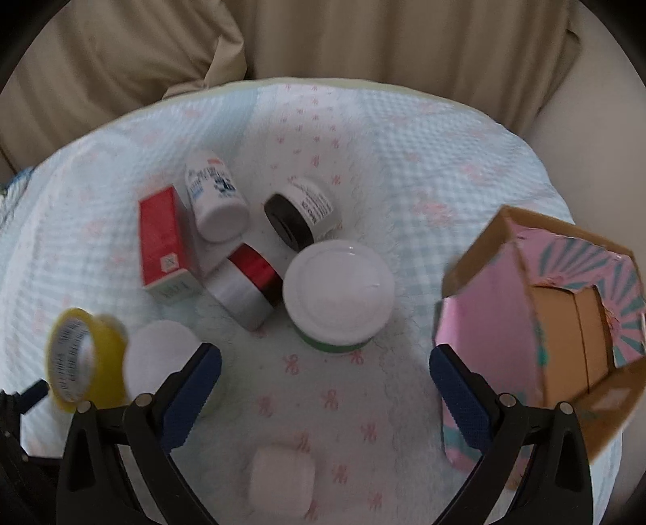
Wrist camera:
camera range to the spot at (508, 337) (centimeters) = 11
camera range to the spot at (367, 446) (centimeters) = 15
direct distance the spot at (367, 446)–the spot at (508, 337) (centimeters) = 12
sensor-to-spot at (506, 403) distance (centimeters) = 6
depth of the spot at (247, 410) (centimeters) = 16
